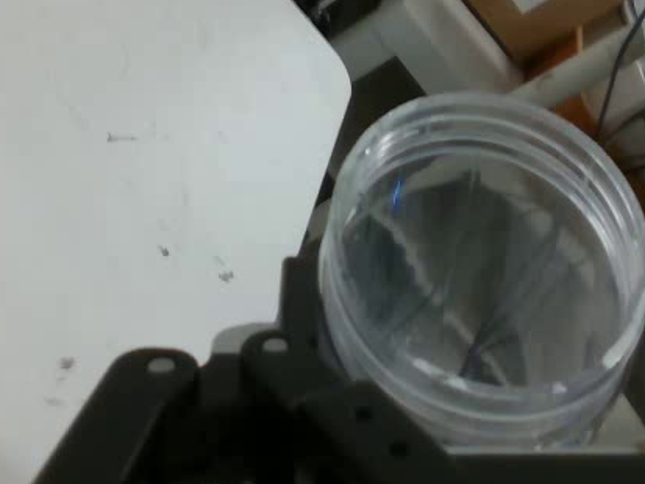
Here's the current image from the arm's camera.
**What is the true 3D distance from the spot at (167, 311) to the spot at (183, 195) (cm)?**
About 7.8 centimeters

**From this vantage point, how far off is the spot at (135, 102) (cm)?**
About 55.1 centimeters

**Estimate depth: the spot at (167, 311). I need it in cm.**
About 50.7 centimeters

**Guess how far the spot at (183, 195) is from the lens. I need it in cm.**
About 55.2 centimeters

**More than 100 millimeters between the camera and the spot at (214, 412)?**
Yes

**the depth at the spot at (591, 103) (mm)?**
About 1172 millimeters

